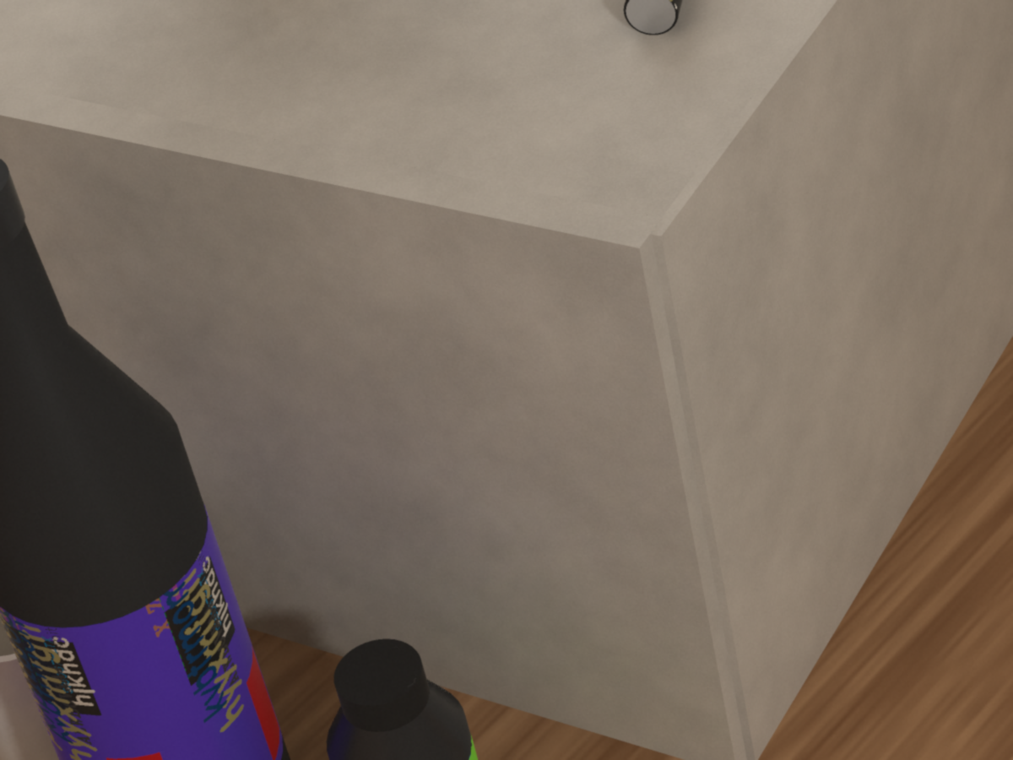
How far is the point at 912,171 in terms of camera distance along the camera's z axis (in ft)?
3.389

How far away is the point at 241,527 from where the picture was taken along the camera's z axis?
42.21 inches

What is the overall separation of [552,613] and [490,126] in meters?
0.187

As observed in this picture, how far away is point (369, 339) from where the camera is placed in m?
0.957

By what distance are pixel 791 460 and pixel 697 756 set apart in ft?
0.379

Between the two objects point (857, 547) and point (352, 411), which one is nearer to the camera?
point (352, 411)

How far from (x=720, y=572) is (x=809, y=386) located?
0.078m

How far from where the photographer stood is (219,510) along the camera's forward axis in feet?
3.517

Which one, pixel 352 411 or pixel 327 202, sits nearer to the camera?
pixel 327 202

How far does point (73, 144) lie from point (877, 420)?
31.2 centimetres

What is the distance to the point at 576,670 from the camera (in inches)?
40.30

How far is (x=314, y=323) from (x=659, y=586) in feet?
0.483

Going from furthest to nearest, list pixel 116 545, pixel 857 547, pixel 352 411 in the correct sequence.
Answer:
1. pixel 857 547
2. pixel 352 411
3. pixel 116 545

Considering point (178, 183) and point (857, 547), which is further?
point (857, 547)

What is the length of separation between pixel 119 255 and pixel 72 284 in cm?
3.4

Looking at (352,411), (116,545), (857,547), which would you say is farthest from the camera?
(857,547)

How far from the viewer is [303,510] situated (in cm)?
104.4

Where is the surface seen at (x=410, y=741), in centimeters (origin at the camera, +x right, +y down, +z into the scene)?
(-3.2, 12.0, 94.6)

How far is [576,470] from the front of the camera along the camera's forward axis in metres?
0.947

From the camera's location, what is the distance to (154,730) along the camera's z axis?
949mm

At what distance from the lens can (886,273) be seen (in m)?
1.031

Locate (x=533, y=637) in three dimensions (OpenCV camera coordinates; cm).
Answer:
(1.0, 9.3, 102.4)

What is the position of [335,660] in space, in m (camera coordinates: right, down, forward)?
(-0.066, 0.108, 1.095)
